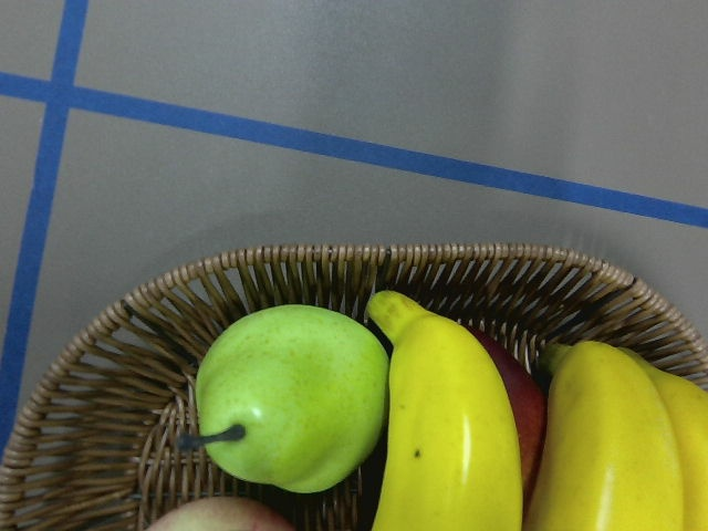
what is distance of pixel (555, 456) to the camera
(Unit: cm) Return JSON.
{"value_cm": 16.0}
Let me know the depth of pixel (51, 210). (Unit: cm) Return JSON.
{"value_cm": 22.8}
Which is closer: pixel (258, 416), pixel (579, 305)? Return JSON.
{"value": "pixel (258, 416)"}
In three-dimensional space, how far apart are pixel (31, 33) and pixel (579, 305) in cm? Return JSON.
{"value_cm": 27.1}
From the viewpoint of this shot, is pixel (31, 33) under 44 cm away? Return JSON.
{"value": true}
Need the closer of pixel (592, 487) and pixel (84, 229) to the camera. Return JSON.
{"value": "pixel (592, 487)"}
Calculate the distance from pixel (592, 487) to pixel (555, 456). (Unit: cm) Return JSON.
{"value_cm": 1.4}
